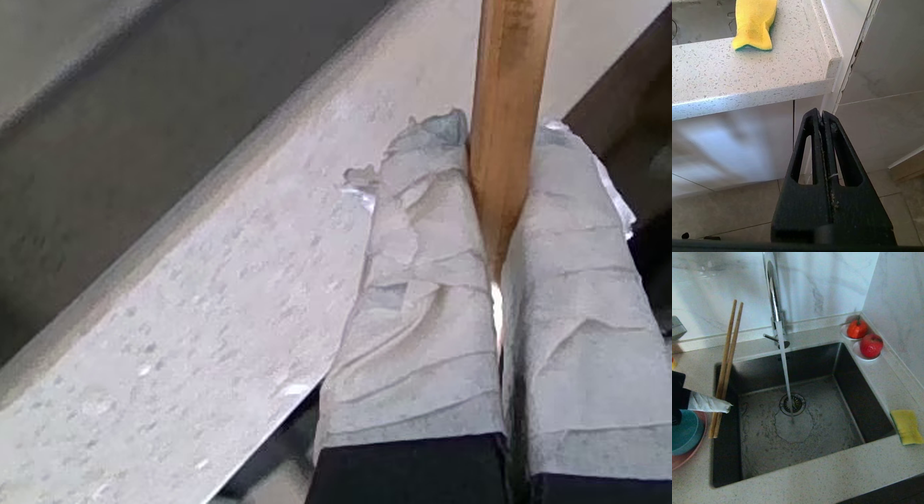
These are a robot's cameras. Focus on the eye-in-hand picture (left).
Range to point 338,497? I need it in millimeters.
78 millimeters
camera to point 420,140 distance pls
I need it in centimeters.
12.1 centimeters
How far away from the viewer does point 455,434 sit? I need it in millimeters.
83 millimeters
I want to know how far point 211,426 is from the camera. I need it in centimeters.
36.5 centimeters
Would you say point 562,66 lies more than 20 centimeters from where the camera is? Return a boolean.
True
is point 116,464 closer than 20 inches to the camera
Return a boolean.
True
